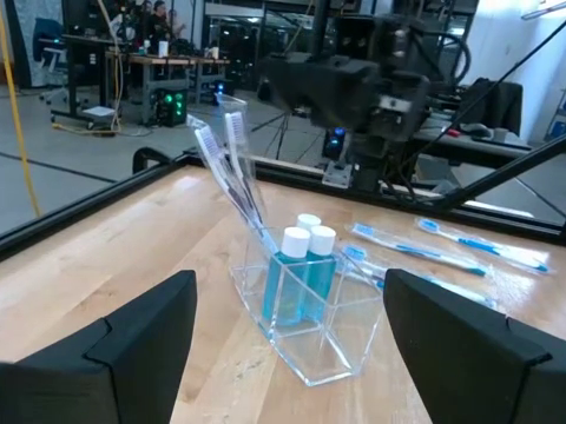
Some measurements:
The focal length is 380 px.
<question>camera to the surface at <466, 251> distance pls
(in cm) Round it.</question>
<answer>57 cm.</answer>
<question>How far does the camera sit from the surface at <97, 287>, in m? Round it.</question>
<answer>0.36 m, roughly.</answer>
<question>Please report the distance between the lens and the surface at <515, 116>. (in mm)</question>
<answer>About 2351 mm.</answer>
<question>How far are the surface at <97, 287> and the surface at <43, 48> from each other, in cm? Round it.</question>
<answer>Close to 461 cm.</answer>
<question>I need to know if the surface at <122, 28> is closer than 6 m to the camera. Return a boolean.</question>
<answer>true</answer>
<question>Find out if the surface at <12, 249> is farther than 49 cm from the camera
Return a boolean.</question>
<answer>false</answer>
